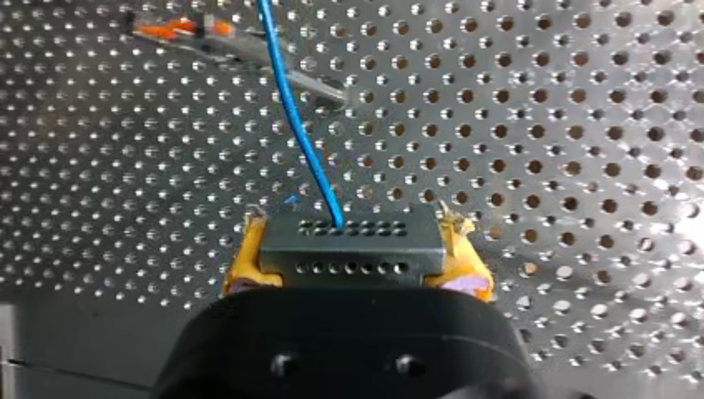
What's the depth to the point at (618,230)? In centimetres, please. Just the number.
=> 27.6
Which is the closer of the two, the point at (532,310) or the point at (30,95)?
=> point at (532,310)
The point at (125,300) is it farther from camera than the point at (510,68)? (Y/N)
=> Y
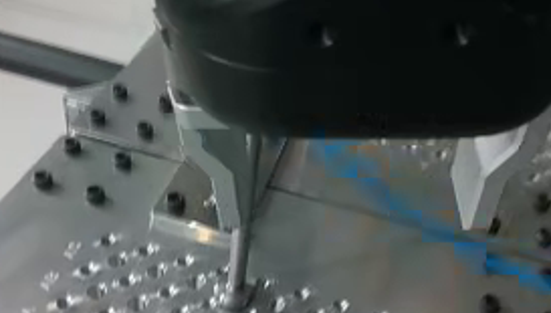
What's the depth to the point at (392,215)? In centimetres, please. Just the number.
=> 34.6
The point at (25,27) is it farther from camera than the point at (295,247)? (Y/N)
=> Y
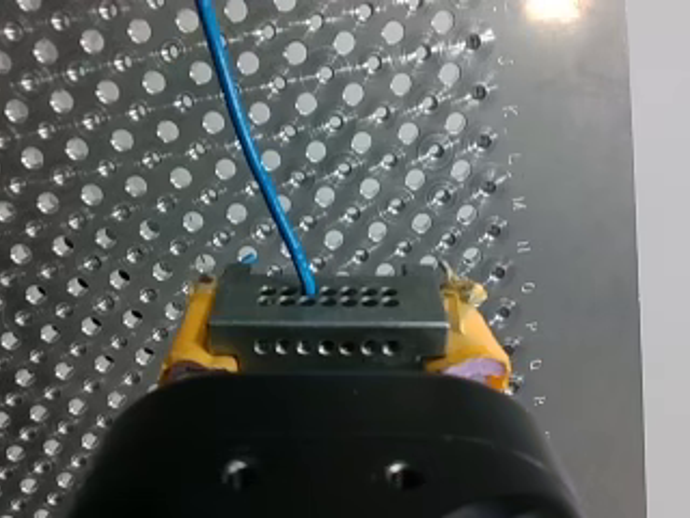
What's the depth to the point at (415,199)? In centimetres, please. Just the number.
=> 28.4
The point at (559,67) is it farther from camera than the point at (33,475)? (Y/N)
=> N
